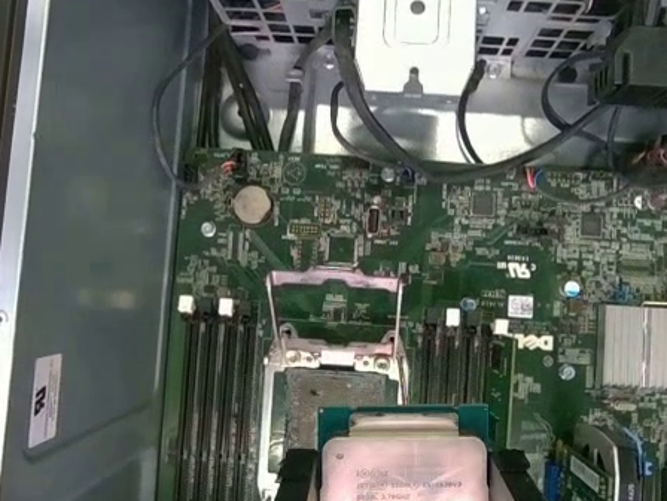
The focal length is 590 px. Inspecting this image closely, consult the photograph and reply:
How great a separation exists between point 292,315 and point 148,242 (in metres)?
0.082

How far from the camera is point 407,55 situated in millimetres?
236

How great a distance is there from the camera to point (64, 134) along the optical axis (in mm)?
200

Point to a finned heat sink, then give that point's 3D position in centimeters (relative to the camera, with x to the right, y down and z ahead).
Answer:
(640, 346), at (15.7, 4.9, 29.1)

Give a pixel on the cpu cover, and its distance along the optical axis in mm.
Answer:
[334,312], 314 mm

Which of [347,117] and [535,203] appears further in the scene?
[347,117]

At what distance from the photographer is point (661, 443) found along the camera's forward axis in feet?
0.968

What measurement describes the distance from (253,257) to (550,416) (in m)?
0.177

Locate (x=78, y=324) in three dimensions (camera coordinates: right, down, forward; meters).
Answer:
(-0.096, 0.028, 0.229)

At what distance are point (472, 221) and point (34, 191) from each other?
0.207 metres

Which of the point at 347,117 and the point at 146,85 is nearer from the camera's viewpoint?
the point at 146,85

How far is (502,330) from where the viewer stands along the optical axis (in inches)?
11.24

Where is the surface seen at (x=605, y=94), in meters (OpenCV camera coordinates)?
(0.119, -0.068, 0.250)

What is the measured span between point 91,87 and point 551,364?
249 mm

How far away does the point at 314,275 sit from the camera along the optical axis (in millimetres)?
313

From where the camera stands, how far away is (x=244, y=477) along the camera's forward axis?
311mm

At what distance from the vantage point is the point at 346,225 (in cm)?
31.6

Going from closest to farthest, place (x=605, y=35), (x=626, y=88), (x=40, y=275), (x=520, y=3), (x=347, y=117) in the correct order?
(x=40, y=275) < (x=626, y=88) < (x=520, y=3) < (x=605, y=35) < (x=347, y=117)

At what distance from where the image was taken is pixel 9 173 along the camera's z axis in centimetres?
17.5
